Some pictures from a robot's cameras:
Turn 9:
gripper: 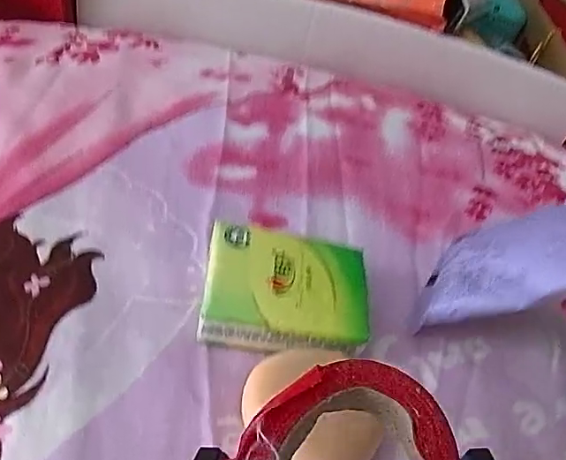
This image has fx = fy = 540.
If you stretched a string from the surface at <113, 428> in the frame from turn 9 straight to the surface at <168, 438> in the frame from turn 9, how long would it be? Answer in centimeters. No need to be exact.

2

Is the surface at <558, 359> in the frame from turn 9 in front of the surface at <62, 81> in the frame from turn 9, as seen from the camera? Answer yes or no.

Yes

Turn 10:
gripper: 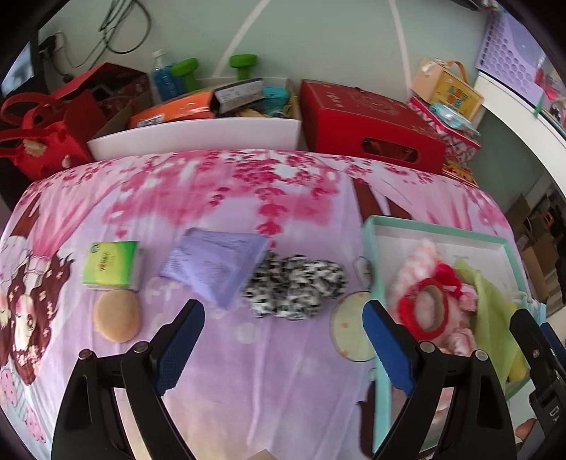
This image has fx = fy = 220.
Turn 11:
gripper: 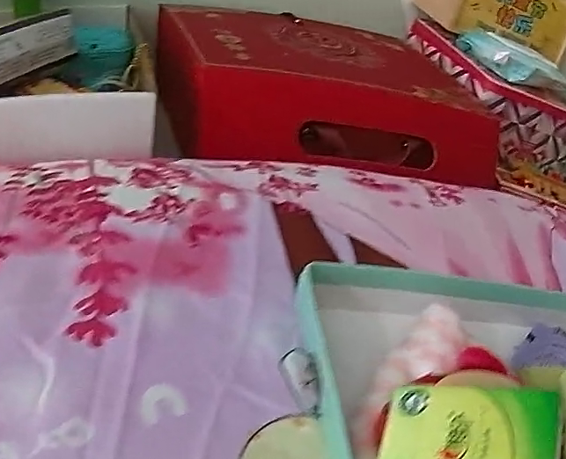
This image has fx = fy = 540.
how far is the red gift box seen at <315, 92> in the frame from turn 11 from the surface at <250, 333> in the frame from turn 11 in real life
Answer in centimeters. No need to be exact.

28

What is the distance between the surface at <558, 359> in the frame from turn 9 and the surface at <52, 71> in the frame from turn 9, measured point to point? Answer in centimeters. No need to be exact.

33

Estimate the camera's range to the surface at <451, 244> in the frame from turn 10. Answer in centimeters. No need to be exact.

23

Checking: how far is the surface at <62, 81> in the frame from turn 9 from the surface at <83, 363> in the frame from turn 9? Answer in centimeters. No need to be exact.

20

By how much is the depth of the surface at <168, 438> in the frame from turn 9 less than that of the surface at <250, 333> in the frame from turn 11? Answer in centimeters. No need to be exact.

9

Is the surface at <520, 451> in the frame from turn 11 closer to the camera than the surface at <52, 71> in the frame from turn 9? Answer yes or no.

Yes

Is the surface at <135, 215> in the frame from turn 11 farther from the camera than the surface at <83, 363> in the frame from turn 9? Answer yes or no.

Yes

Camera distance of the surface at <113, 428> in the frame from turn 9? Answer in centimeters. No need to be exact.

17

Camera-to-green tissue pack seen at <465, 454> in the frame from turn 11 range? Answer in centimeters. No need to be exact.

16

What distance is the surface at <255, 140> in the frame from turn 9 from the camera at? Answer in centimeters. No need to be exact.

29

